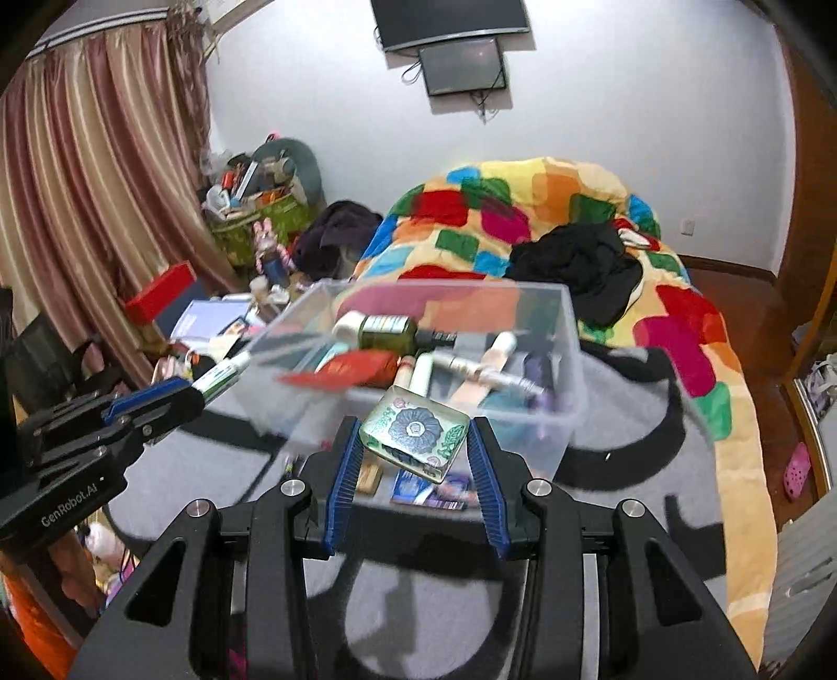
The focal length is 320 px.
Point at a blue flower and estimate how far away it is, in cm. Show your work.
Position in the image: (417, 430)
Endpoints: (396, 416), (436, 442)
Size in the image = √((436 - 396)² + (442 - 416)²) = 48 px
Real size ≈ 1.8 cm
Distance from the camera = focal length · real size / size in the image = 320 · 1.8 / 48 = 12.0 cm
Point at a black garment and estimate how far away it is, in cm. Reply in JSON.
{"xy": [585, 258], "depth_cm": 61.1}
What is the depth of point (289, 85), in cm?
134.6
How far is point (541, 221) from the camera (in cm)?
77.7
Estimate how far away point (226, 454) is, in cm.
25.2
